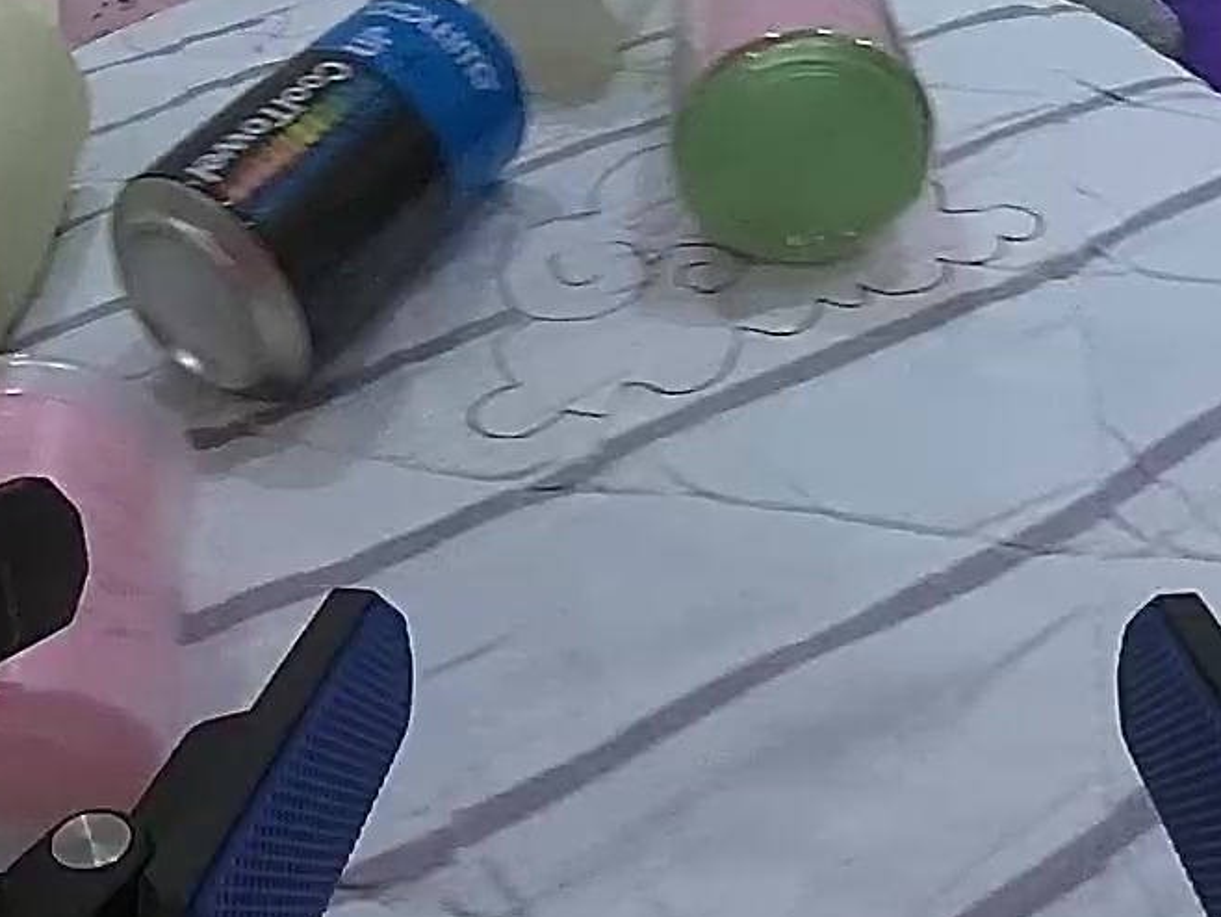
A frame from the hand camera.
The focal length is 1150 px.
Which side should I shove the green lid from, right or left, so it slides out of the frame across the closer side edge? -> left
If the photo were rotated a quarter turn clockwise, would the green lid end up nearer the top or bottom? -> bottom
